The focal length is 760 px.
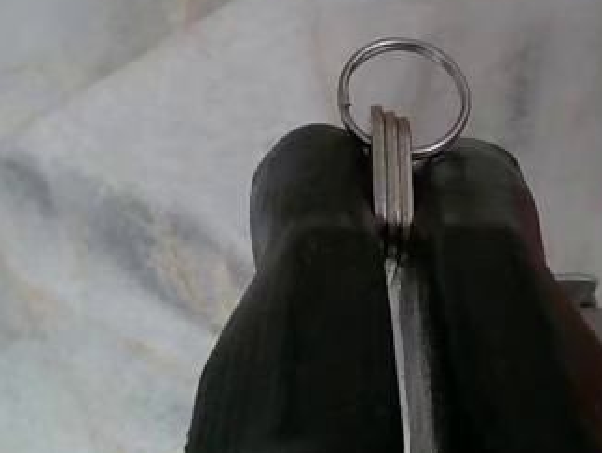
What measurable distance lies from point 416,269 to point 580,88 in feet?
1.961

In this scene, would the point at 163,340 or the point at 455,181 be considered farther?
the point at 163,340

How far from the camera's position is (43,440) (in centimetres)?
70.4

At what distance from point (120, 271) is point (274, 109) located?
0.198 meters

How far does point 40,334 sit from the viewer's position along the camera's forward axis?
697 mm

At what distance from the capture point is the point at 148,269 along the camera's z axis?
2.226 feet

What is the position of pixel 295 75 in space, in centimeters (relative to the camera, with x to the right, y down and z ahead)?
(-0.5, -13.1, 64.9)

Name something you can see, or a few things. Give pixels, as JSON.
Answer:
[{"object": "key ring", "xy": [403, 92]}]

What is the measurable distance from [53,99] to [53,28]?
2.53 inches

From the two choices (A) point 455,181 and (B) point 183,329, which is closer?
(A) point 455,181

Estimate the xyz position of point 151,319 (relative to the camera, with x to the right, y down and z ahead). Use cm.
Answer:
(-13.1, 8.0, 68.1)

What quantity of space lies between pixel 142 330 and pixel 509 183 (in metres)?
0.629

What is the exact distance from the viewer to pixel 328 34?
0.643 metres

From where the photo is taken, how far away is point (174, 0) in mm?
660

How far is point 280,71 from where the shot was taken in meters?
0.651

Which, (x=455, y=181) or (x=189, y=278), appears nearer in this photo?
(x=455, y=181)

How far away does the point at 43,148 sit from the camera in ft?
2.249

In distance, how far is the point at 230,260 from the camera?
0.667 m
